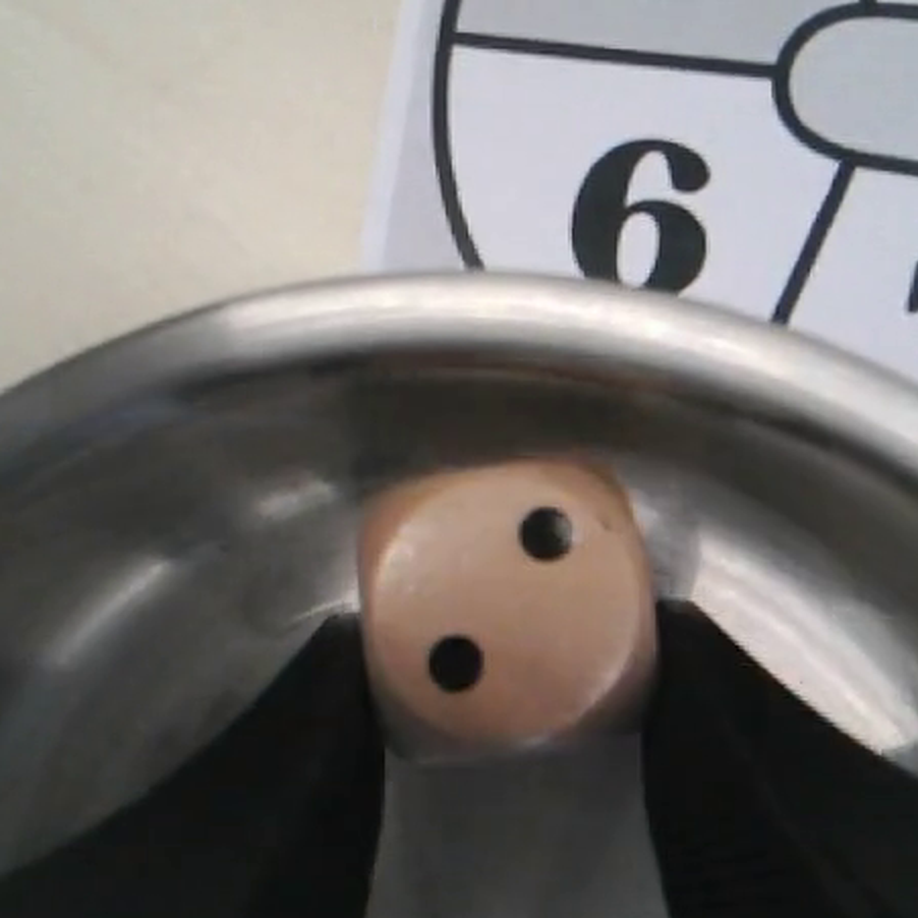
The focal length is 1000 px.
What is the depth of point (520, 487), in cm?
11.0
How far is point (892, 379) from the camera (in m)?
0.10
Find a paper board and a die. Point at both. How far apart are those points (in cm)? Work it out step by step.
Paper board: at (678, 125), depth ≈ 14.4 cm
Die: at (505, 607), depth ≈ 10.6 cm
Difference in the image plane ≈ 6.8 cm
Depth difference = 14.4 − 10.6 = 3.8 cm
Distance = √(difference in the image plane² + depth difference²) = √(6.8² + 3.8²) = 7.8 cm
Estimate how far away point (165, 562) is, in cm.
13.4
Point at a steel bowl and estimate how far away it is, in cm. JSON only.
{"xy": [497, 310], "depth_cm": 10.3}
